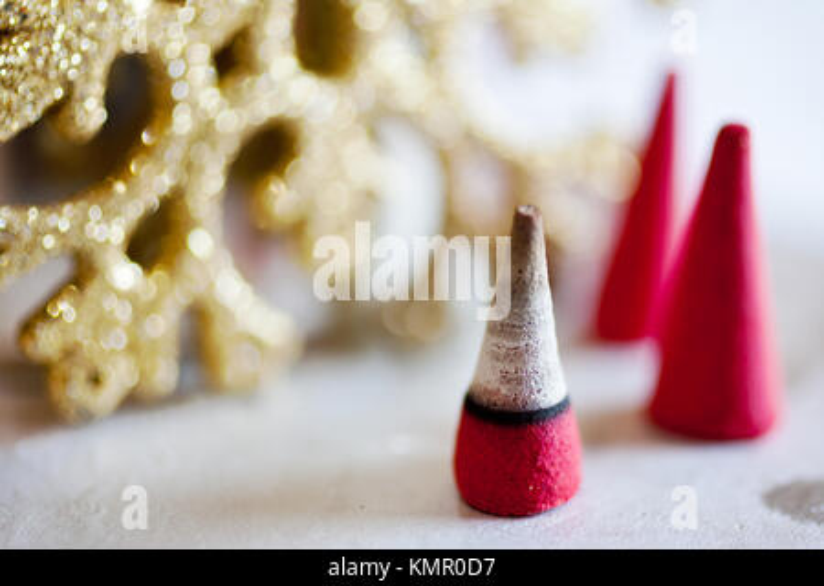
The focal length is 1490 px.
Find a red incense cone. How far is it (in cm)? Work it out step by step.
Location: (520, 398)
Edges: (513, 515), (531, 207)
Size in pixels = sqrt((531 - 513)**2 + (515 - 207)**2) = 309 px
Actual size ~ 2.8 cm
Depth = focal length * actual size / size in pixels = 1490 * 2.8 / 309 = 13.5 cm
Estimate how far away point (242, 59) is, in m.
0.148
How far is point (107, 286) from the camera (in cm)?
14.5
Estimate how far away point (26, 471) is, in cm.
14.1
